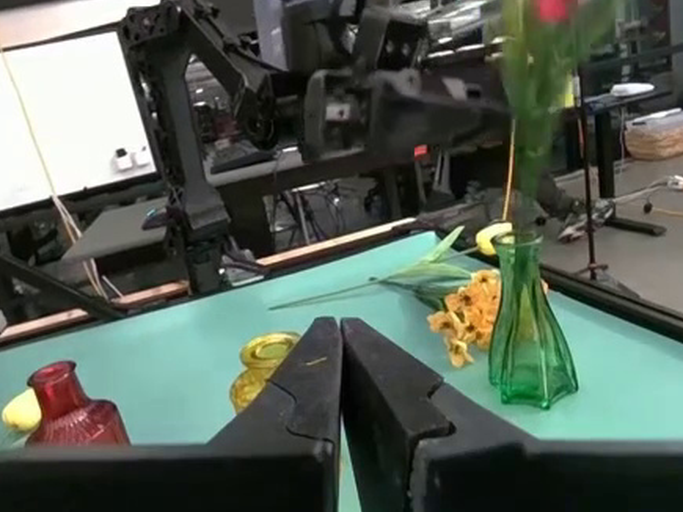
**Question:** what is distance of the spot at pixel [625, 206] to the camera
In mm, please. Digits only.
**Answer:** 3322

**Question:** I need the actual distance from the spot at pixel [383, 410] to the spot at pixel [302, 351], not the on-screen one. In mm, please. Digits only.
**Answer:** 20

**Question:** Camera distance of the spot at pixel [415, 484] (mm)? Digits only.
**Answer:** 61

**Question:** Estimate the distance from the camera to the spot at pixel [649, 190]. In mm, please. Digits only.
**Answer:** 3493

**Question:** what is distance between the spot at pixel [567, 167] and the spot at pixel [649, 190]
In mm, please. Digits only.
**Answer:** 514

**Question:** nearer the camera? the spot at pixel [383, 410] or the spot at pixel [427, 340]
**Answer:** spot at pixel [383, 410]

**Question:** How far off is the spot at pixel [302, 351] from whoever took this picture (mm)? Digits only.
**Answer:** 87

**Question:** Straight-line distance, the spot at pixel [427, 340] to the spot at pixel [625, 206] (mm)? Digits only.
**Answer:** 3292

